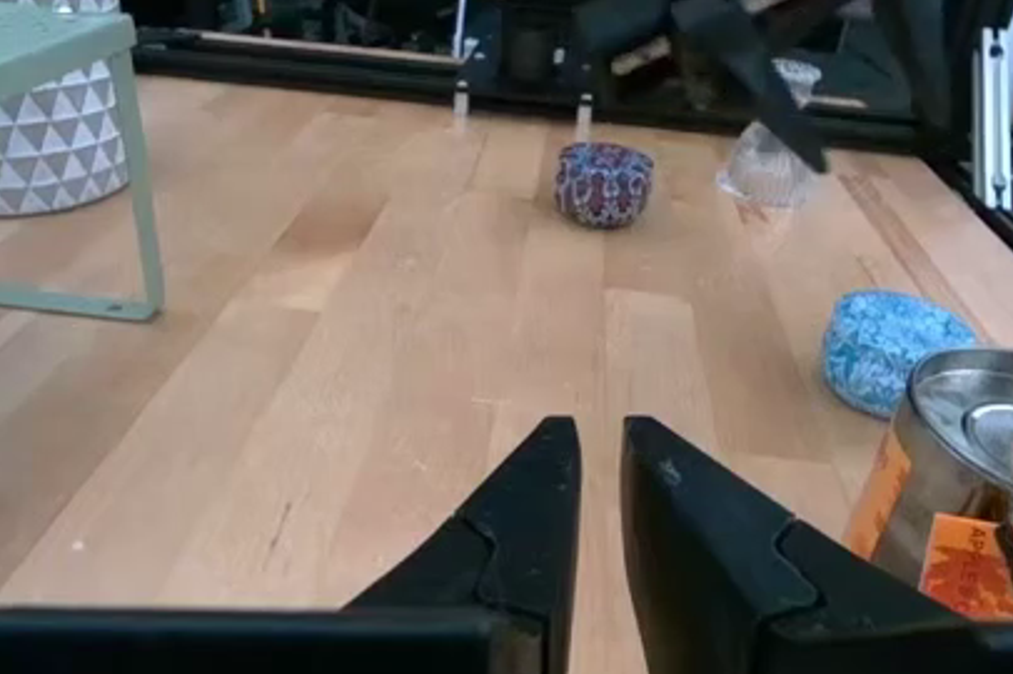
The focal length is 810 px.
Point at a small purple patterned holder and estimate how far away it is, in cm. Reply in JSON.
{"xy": [602, 173], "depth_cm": 50.7}
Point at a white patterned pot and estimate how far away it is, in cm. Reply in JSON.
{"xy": [21, 161], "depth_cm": 45.4}
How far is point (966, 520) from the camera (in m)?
0.208
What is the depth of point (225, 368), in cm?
36.4
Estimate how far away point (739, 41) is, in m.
0.332
